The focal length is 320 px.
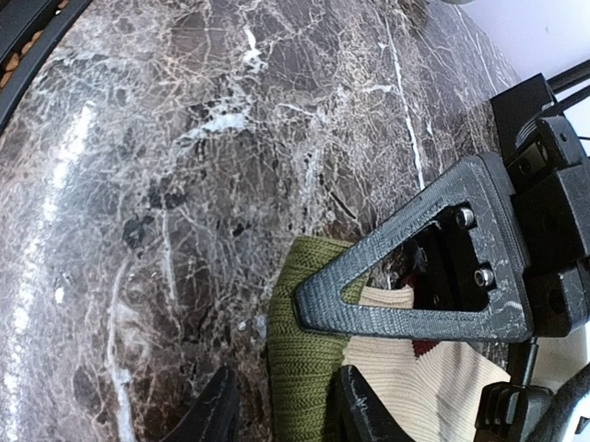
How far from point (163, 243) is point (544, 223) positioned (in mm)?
126

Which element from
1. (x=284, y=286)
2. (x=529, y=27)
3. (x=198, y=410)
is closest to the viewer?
(x=198, y=410)

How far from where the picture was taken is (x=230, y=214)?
116 millimetres

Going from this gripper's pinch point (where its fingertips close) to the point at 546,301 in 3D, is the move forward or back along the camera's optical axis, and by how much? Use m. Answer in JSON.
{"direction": "back", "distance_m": 0.023}

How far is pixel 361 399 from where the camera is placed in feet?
0.233

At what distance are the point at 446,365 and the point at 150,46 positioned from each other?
0.223 m

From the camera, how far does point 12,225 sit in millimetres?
76

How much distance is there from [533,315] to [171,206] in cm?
12.8

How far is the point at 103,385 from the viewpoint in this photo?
0.080m

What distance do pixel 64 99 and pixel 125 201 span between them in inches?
1.88

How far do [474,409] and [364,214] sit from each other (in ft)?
0.507

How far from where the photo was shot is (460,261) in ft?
0.324

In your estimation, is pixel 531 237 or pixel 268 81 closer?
pixel 531 237

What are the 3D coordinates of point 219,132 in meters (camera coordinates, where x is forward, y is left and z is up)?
(0.121, 0.027, 0.036)

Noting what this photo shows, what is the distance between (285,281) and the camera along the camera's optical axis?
4.53 inches

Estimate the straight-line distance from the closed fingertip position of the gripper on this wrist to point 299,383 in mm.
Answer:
6

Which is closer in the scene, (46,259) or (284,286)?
(46,259)

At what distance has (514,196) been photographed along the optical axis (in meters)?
0.089

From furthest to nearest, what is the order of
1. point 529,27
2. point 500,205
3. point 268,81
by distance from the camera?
point 529,27
point 268,81
point 500,205

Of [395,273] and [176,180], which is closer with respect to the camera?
[176,180]

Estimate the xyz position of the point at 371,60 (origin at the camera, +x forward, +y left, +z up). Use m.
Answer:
(0.188, -0.057, 0.108)

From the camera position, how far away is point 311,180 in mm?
138

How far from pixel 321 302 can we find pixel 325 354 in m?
0.018

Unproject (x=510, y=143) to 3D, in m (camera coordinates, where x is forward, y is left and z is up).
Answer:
(0.269, -0.237, 0.083)

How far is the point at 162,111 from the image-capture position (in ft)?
0.363

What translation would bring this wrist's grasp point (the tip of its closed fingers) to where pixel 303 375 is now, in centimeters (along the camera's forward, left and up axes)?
(0.4, -0.5, 0.0)

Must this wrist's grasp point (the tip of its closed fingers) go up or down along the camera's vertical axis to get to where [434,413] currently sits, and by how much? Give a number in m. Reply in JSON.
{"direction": "down", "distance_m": 0.055}
